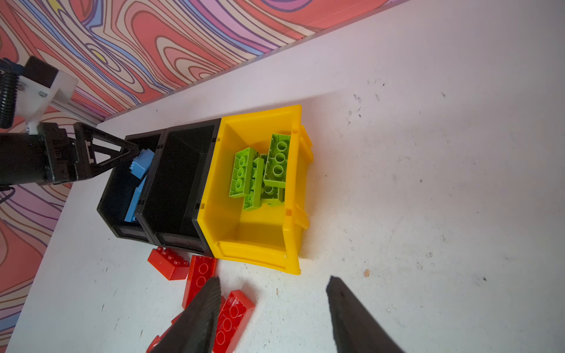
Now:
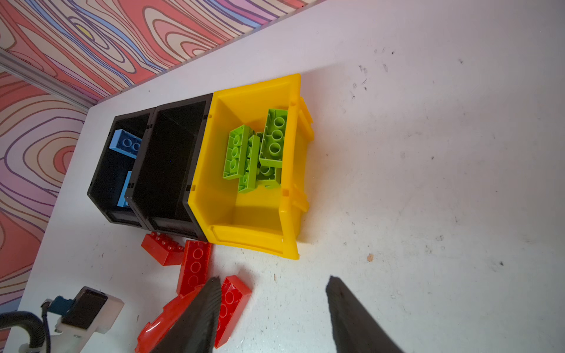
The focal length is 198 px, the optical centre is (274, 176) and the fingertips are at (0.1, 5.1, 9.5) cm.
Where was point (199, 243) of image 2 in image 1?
[205, 258]
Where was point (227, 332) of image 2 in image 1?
[231, 346]
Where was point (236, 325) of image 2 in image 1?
[240, 339]
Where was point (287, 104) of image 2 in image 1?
[290, 131]
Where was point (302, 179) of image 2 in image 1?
[303, 199]
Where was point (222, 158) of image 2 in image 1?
[228, 178]
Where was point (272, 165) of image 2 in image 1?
[275, 185]
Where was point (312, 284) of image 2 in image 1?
[312, 298]
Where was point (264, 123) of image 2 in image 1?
[267, 147]
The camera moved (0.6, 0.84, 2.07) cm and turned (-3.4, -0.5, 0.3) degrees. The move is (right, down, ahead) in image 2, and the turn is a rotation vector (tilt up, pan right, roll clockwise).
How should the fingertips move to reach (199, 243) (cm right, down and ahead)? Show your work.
Match in image 1: (205, 258)
Lens distortion: small, but non-square pixels can throw off triangulation
Depth ≈ 28.4 cm
Right of the camera ≈ -10.7 cm
Down from the camera ≈ 8.9 cm
Offset = (right, down, depth) - fingertips = (-10.7, 8.9, 28.4) - (0.1, 5.1, 9.5) = (-10.8, 3.8, 18.9) cm
Between the fingers? no
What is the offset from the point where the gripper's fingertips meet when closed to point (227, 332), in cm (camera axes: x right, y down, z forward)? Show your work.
Match in image 1: (231, 346)
Lens distortion: small
Without the rotation = (231, 346) rotated by (3.4, 0.5, -0.3) degrees = (236, 326)
Shift in x = 236 - 227 = 9 px, too small to triangulate
Depth ≈ 23.8 cm
Right of the camera ≈ -5.6 cm
Down from the camera ≈ 17.5 cm
Offset = (right, down, depth) - fingertips = (-5.6, 17.5, 23.8) - (0.1, 5.1, 9.5) = (-5.7, 12.4, 14.3) cm
Between the fingers? no
